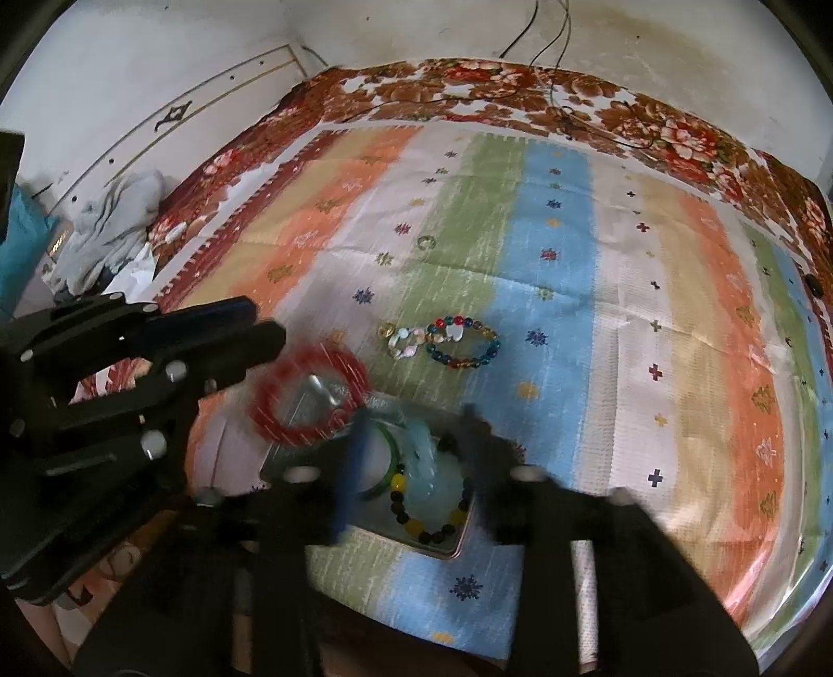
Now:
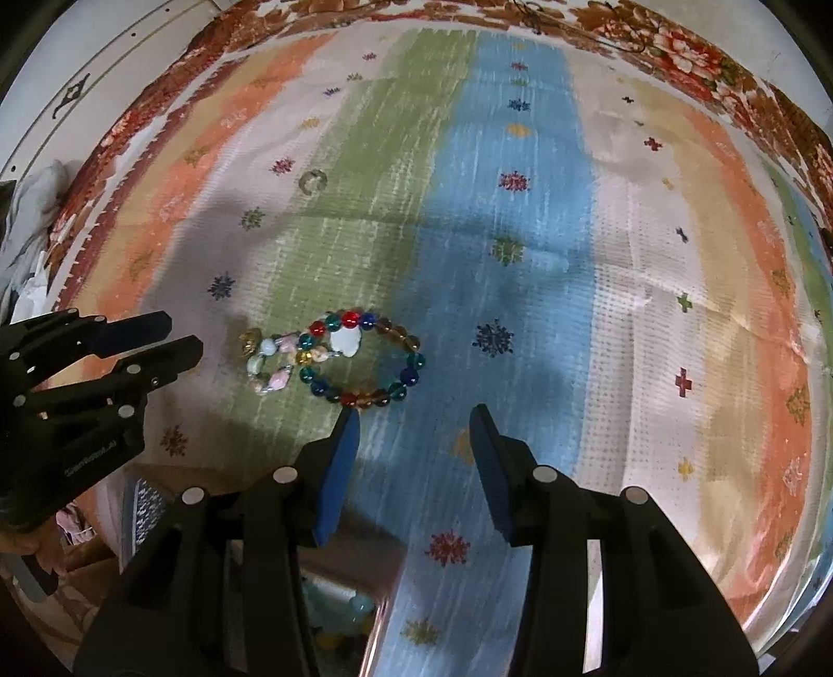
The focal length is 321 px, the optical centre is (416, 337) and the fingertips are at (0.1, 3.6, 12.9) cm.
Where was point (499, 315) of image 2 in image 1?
[540, 326]
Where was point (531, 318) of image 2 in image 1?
[558, 328]
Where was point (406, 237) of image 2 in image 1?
[488, 282]
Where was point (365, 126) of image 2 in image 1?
[457, 211]
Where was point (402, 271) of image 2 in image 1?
[486, 299]
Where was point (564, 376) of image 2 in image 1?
[577, 359]
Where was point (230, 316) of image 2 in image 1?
[371, 314]
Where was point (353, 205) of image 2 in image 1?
[454, 260]
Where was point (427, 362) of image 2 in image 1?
[501, 346]
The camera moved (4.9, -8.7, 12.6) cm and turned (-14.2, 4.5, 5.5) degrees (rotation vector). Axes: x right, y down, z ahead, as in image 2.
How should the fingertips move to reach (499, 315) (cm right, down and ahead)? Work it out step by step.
In image 1: (540, 326)
Lens distortion: small
Without the rotation = (540, 326) rotated by (14.2, -4.5, -5.5) degrees = (511, 234)
Disparity in y = 234 - 315 = -81 px
Pixels from centre = 234 - 337 = -103 px
Depth = (focal length * move down - pixels from centre * move ahead) / disparity = (321 * (-8.7) - (-103) * 12.6) / (-81) = (-2792.7 - (-1297.8)) / (-81) = -1494.9 / (-81) = 18.5 cm
Right of the camera = (x - centre x) * depth / focal length = (499 - 416) * 18.5 / 321 = 4.8 cm
Down from the camera = (y - centre y) * depth / focal length = (315 - 337) * 18.5 / 321 = -1.3 cm
Offset = (right, down, depth) - fingertips = (4.8, -1.3, 18.5) - (0.1, 3.6, 12.9) = (4.7, -4.9, 5.6) cm
Between the fingers? no
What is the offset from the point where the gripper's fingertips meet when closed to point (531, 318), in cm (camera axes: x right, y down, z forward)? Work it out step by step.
In image 1: (558, 328)
Lens distortion: small
Without the rotation = (558, 328) rotated by (14.2, -4.5, -5.5) degrees = (529, 235)
Disparity in y = 235 - 318 = -83 px
Pixels from centre = 235 - 337 = -102 px
Depth = (focal length * move down - pixels from centre * move ahead) / disparity = (321 * (-8.7) - (-102) * 12.6) / (-83) = (-2792.7 - (-1285.2)) / (-83) = -1507.5 / (-83) = 18.2 cm
Right of the camera: about 6.8 cm
Down from the camera: about -1.1 cm
Offset = (right, down, depth) - fingertips = (6.8, -1.1, 18.2) - (0.1, 3.6, 12.9) = (6.7, -4.7, 5.3) cm
Between the fingers? no
